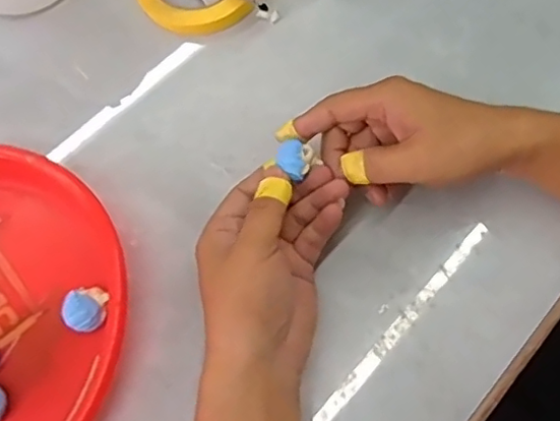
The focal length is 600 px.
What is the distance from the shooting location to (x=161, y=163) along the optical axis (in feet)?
1.638

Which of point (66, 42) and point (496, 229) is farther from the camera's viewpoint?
point (66, 42)

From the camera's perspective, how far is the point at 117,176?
498mm

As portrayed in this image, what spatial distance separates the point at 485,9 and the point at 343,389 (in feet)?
1.096

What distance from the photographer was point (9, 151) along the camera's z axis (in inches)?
18.74

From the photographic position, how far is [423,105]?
0.373 meters

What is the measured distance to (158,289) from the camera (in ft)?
1.532

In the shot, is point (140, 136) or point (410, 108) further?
point (140, 136)

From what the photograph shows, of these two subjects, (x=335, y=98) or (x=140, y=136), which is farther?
(x=140, y=136)

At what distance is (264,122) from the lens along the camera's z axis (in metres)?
0.493

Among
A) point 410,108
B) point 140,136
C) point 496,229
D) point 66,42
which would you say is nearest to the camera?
point 410,108

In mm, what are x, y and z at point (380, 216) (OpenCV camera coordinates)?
(78, 4, 448)

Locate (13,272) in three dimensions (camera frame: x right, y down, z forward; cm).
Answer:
(-18.2, 4.0, 48.7)

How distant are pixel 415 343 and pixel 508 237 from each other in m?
0.105

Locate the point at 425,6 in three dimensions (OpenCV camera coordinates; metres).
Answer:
(0.130, -0.182, 0.504)

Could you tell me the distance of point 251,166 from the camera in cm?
48.8

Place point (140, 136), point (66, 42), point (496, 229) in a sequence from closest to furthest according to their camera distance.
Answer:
point (496, 229)
point (140, 136)
point (66, 42)

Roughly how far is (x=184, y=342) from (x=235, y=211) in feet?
0.345

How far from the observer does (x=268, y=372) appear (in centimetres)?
37.3

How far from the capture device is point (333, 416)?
42.4 centimetres

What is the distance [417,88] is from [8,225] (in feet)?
1.046

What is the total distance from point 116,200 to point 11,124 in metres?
0.126

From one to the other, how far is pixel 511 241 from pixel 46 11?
443 millimetres
